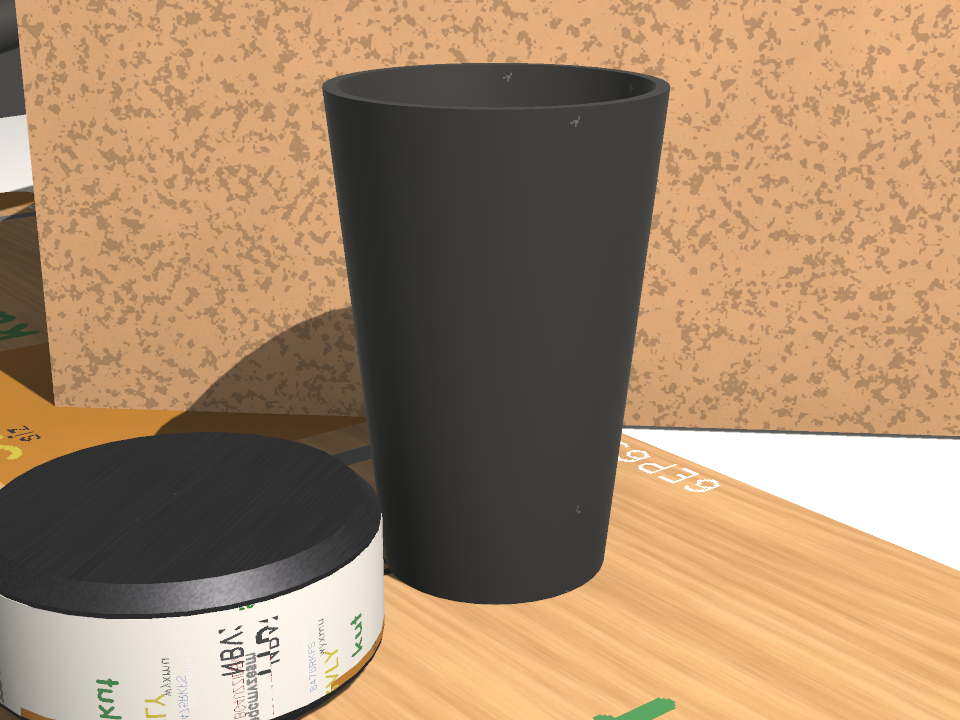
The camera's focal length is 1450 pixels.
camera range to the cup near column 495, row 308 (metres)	0.301
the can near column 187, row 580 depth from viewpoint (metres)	0.266
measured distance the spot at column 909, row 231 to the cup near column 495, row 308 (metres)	0.166
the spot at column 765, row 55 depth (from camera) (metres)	0.402
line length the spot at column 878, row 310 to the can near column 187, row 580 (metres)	0.236
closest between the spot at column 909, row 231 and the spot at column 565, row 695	spot at column 565, row 695
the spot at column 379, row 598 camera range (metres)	0.302
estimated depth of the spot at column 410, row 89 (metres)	0.349
